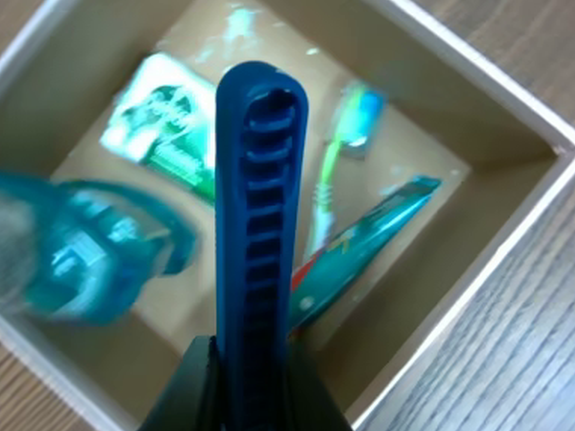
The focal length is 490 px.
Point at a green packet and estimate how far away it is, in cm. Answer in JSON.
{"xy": [158, 133], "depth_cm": 24.9}
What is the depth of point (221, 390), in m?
0.081
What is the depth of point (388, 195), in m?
0.266
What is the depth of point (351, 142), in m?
0.264
